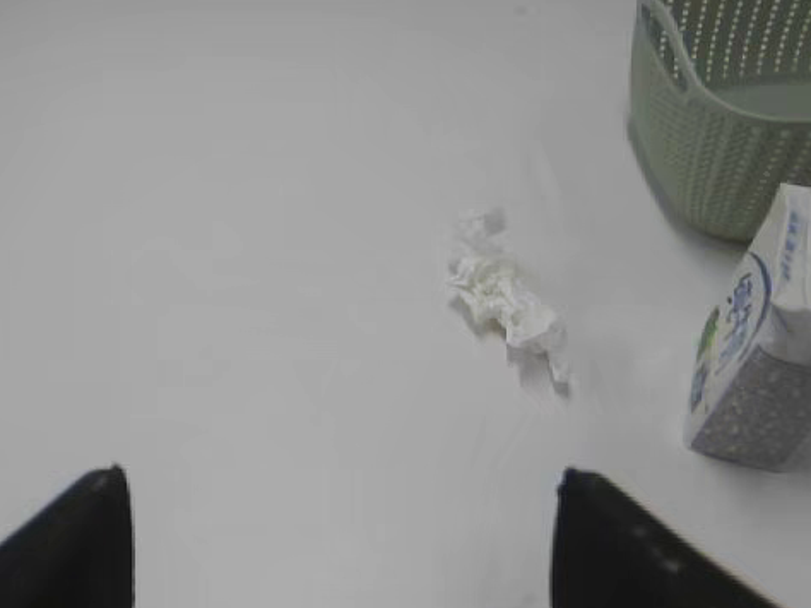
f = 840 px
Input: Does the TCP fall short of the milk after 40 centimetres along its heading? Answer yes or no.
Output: No.
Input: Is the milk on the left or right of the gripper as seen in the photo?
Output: right
